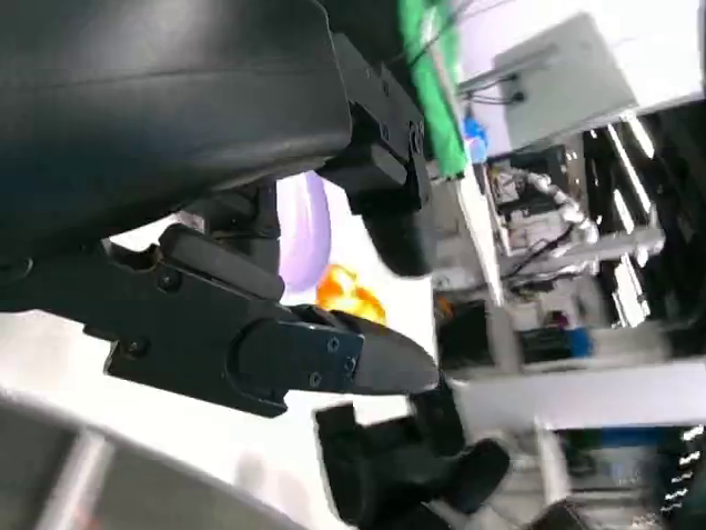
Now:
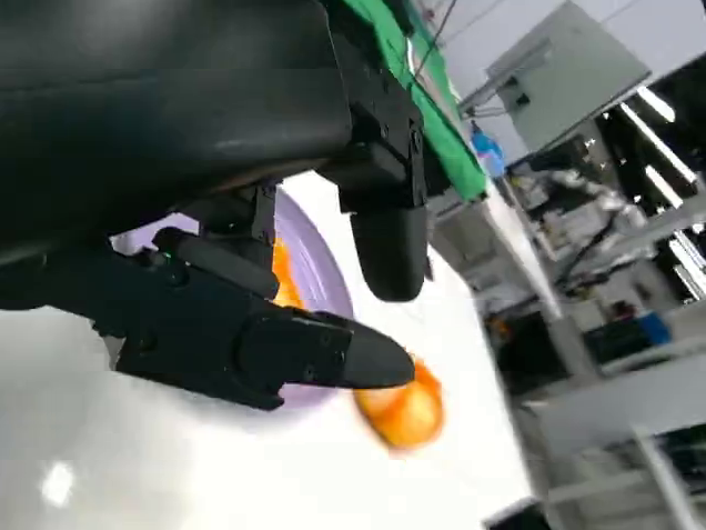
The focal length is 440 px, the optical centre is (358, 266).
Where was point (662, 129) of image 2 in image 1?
[637, 159]
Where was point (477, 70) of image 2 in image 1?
[486, 54]
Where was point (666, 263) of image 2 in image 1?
[607, 286]
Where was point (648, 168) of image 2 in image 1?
[616, 192]
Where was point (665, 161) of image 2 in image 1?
[631, 189]
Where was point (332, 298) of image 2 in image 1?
[313, 222]
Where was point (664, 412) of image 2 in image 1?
[566, 412]
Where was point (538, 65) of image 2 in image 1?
[542, 68]
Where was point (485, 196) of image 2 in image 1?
[462, 176]
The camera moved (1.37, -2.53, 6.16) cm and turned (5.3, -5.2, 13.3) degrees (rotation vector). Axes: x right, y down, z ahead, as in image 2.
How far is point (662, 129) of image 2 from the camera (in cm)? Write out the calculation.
In image 1: (637, 159)
Lens distortion: small
Corrected for the turn = (637, 159) rotated by (-5.3, 5.2, -13.3) degrees = (659, 128)
Disparity in x = 659 - 662 = -3 px, too small to triangulate
Depth by eye ≈ 442.6 cm
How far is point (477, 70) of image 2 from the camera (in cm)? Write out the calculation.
In image 1: (486, 54)
Lens distortion: small
Corrected for the turn = (486, 54) rotated by (-5.3, 5.2, -13.3) degrees = (476, 70)
Disparity in x = 476 - 477 = -1 px, too small to triangulate
Depth by eye ≈ 222.4 cm
